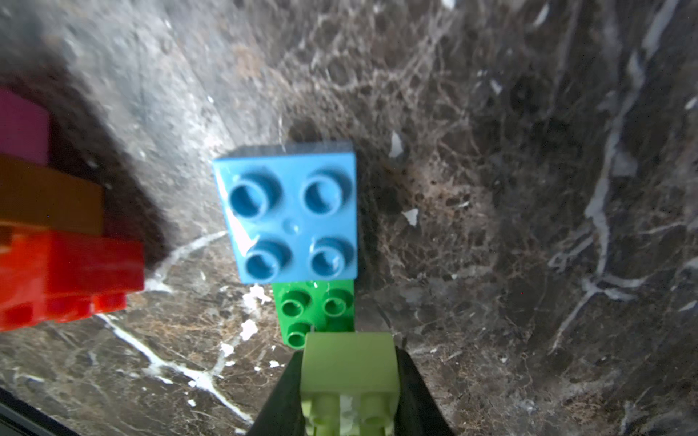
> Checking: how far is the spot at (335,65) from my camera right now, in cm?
Its depth is about 7.9 cm.
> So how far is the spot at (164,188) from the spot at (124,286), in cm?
I'd say 3.8 cm.
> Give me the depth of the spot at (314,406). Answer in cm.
Depth: 7.5 cm.
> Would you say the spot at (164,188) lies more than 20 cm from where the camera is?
no
